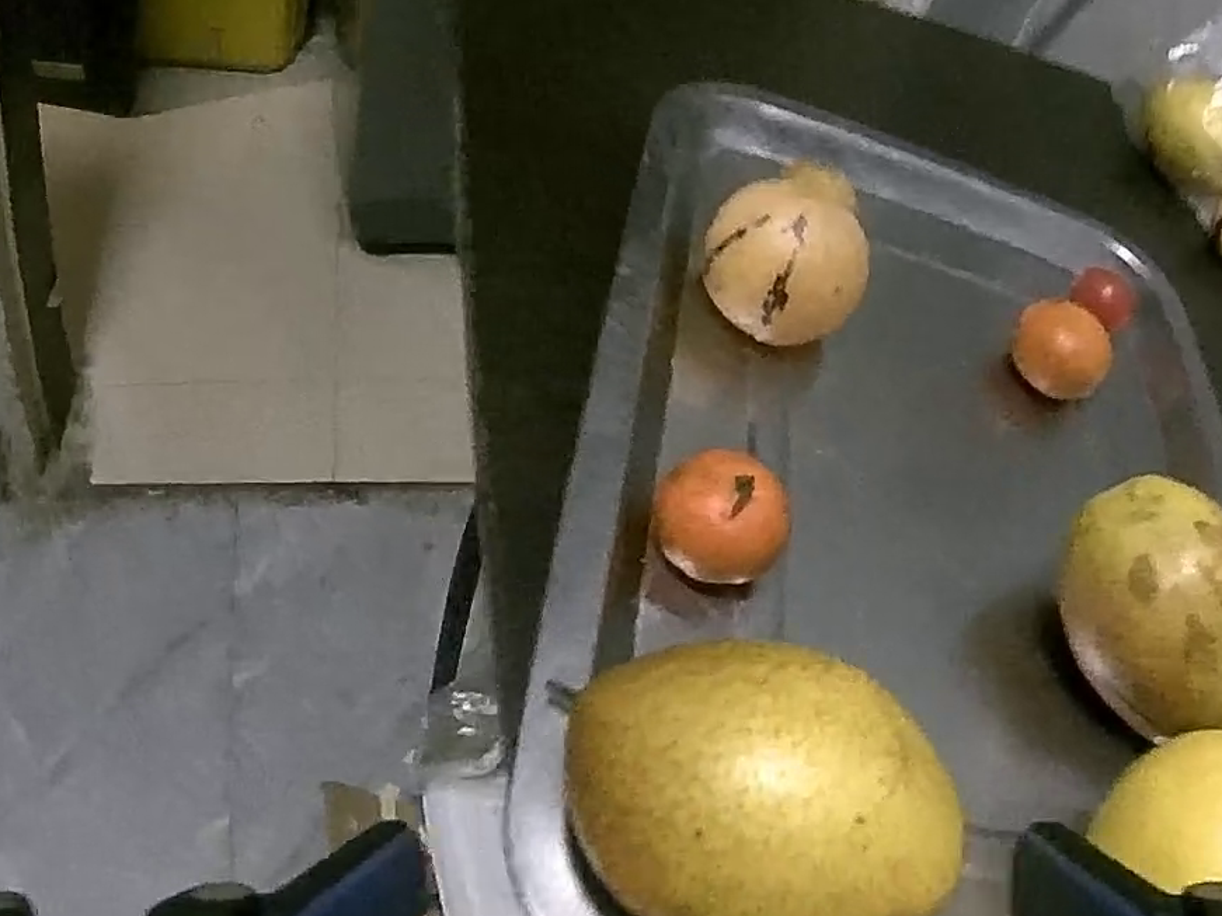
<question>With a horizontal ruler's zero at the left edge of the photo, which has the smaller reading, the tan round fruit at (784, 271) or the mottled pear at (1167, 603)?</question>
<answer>the tan round fruit</answer>
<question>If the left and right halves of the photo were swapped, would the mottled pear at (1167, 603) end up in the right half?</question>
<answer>no</answer>
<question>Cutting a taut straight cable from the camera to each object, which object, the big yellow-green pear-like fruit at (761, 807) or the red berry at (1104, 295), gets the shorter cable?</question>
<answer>the big yellow-green pear-like fruit</answer>
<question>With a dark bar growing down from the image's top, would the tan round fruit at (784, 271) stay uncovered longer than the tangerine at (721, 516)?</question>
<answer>no</answer>
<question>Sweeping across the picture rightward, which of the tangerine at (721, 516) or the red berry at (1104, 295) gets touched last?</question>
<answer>the red berry</answer>
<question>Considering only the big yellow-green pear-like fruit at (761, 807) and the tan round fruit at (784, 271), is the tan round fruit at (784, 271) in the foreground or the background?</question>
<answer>the background</answer>
